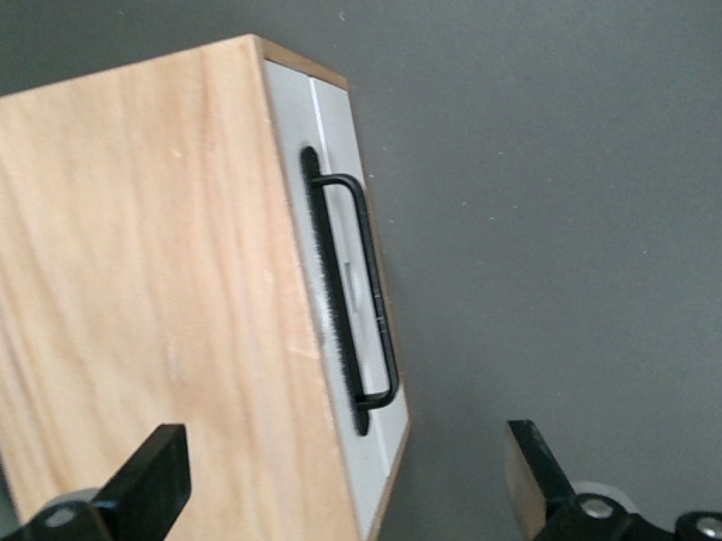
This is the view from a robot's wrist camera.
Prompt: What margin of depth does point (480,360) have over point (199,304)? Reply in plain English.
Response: The range offset of point (480,360) beyond point (199,304) is 0.185 metres.

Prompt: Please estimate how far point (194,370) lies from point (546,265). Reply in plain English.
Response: Straight-line distance, point (194,370) to point (546,265): 0.318 metres.

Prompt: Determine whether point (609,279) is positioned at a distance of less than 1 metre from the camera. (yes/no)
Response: Yes

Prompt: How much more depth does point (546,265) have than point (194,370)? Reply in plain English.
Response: Relative to point (194,370), point (546,265) is further back by 0.139 metres.

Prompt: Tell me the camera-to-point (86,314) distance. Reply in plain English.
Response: The camera is separated from point (86,314) by 0.365 metres.

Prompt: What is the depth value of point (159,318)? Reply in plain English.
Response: Looking through the camera, point (159,318) is about 0.352 metres away.

